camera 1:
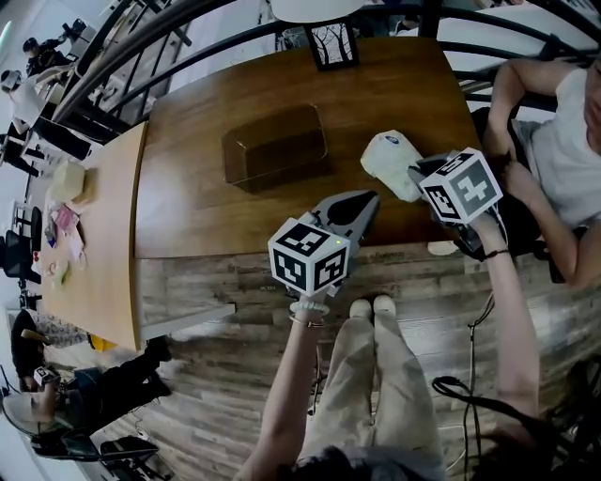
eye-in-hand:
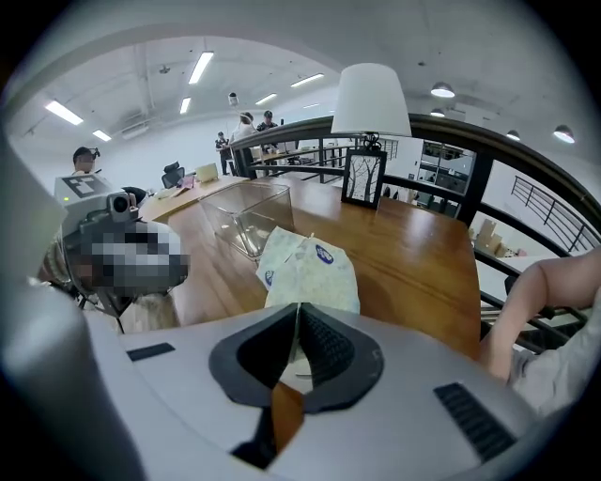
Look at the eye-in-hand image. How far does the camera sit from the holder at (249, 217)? 8.8 inches
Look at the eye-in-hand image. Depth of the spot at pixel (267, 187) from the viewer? 12.2 inches
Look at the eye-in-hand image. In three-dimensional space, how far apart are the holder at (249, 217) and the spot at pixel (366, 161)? 12.5 inches
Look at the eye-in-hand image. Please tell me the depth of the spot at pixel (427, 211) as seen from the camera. 13.0 inches
